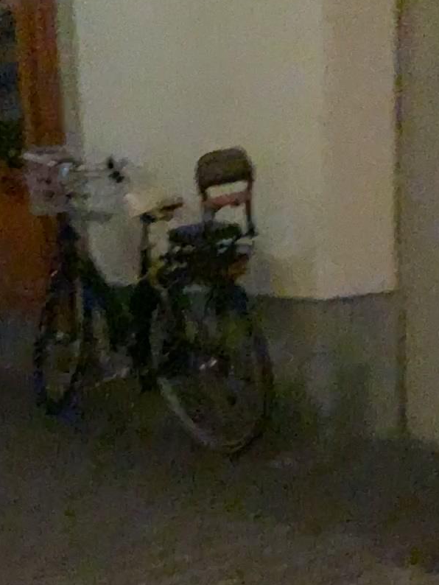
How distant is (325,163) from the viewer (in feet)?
13.4

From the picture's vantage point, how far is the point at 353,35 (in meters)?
4.08

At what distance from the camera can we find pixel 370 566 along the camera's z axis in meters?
3.06

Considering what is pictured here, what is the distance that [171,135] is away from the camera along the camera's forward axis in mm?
4737

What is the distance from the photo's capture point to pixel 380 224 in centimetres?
409

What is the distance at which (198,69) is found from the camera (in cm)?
456

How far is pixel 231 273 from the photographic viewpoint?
171 inches

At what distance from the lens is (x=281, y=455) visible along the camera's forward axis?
4013 millimetres

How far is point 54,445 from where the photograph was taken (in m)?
4.32

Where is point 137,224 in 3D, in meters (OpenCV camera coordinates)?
(-0.33, -0.27, 4.68)
